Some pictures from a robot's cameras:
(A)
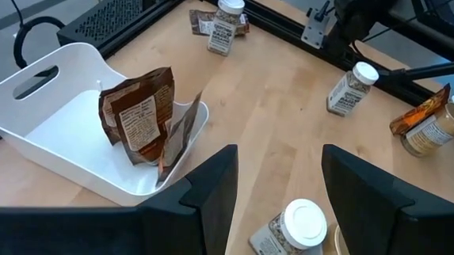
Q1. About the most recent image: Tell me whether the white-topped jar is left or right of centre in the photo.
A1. right

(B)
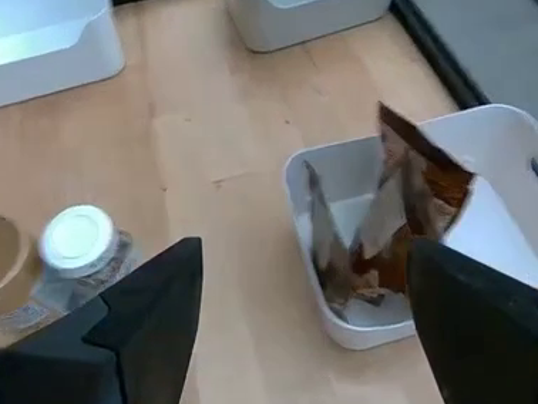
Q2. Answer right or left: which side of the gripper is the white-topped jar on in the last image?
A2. left

